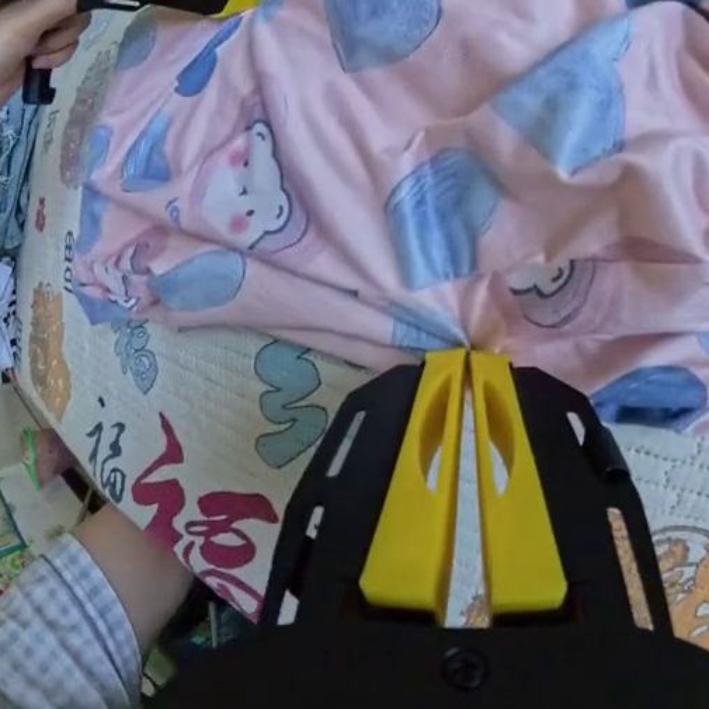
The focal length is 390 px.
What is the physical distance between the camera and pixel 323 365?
196mm

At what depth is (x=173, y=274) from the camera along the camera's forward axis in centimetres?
21.2

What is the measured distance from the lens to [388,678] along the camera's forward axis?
43 millimetres

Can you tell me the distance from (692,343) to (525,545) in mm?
99

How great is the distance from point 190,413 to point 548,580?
0.254m

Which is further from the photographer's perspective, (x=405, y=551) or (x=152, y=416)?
(x=152, y=416)

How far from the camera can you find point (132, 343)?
294mm

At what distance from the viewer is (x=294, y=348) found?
0.204 meters

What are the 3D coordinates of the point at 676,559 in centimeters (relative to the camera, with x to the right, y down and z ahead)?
(13.4, 9.3, 11.8)

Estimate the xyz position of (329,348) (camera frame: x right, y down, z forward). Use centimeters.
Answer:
(-1.2, -0.3, 18.7)

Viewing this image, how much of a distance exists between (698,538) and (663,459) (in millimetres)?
45

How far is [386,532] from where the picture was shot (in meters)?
0.069

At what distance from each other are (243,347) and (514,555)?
0.625ft

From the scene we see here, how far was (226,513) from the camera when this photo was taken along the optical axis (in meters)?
0.263

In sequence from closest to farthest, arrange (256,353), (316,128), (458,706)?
(458,706) < (316,128) < (256,353)

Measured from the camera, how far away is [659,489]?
0.121 metres

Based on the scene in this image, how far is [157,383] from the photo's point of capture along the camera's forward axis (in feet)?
0.922

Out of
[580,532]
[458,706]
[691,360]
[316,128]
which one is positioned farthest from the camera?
[316,128]

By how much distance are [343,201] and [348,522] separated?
124 mm

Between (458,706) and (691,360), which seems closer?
(458,706)

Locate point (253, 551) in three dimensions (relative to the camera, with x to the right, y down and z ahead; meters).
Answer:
(-0.076, 0.132, 0.257)

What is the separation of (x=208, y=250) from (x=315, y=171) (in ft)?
0.244

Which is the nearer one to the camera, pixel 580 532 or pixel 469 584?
pixel 580 532
